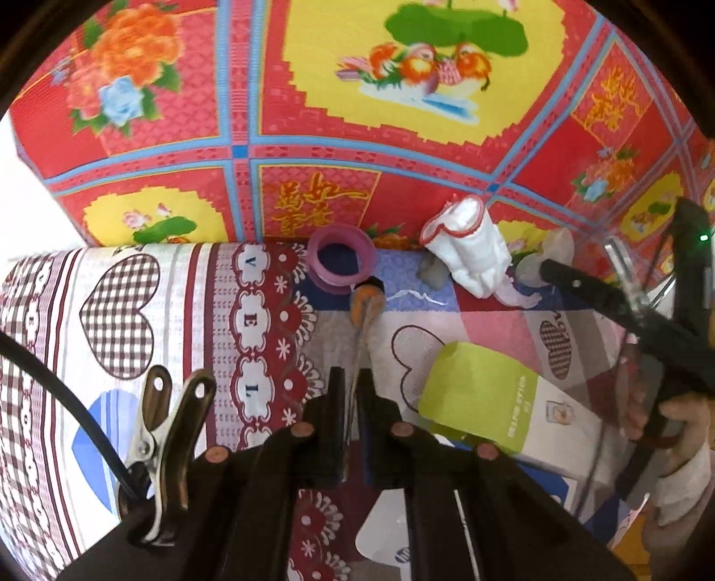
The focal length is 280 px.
[INFO] the spot at pixel (296, 400) depth from viewpoint (millimeters): 148
[INFO] distance from the spot at pixel (323, 347) to the heart-patterned cloth at pixel (116, 313) (millimeters): 142
[INFO] distance from camera to the spot at pixel (381, 448) (millimeters): 77
[INFO] the heart-patterned cloth at pixel (116, 313) distance to camera (millimeters): 134
[INFO] the spot at pixel (317, 417) camera depth (millimeters): 90
[INFO] the spot at pixel (539, 304) observed depth (millimeters): 223
[INFO] sensor-to-spot at pixel (423, 510) distance (millimeters): 48
[INFO] sensor-to-spot at pixel (323, 347) distance (millimeters): 165
